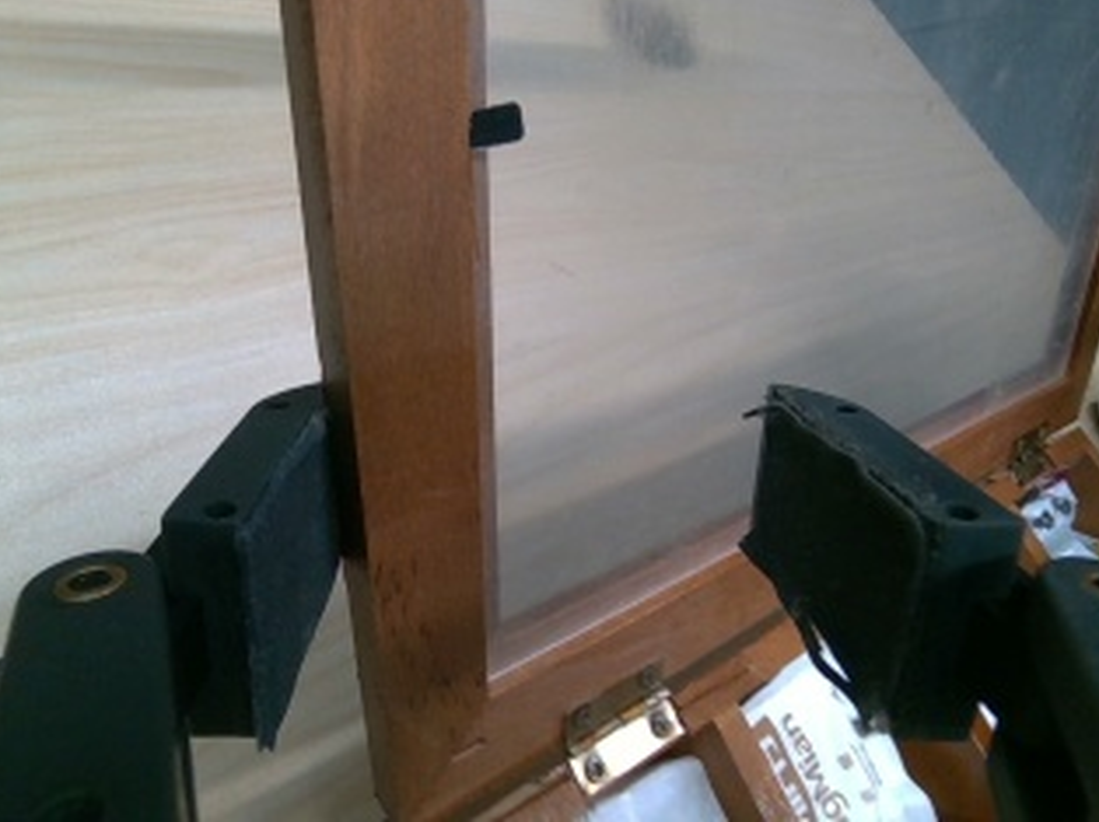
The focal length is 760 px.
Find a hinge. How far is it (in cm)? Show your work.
Pixel: (628, 725)
Opposite edges: (601, 699), (639, 765)
Size in the image = sqrt((639 - 601)^2 + (765 - 699)^2) = 76 px
Real size ≈ 1.3 cm
Distance = focal length * real size / size in the image = 760 * 1.3 / 76 = 13.0 cm
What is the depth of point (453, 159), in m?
0.079
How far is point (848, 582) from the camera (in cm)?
8.1
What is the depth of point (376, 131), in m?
0.075
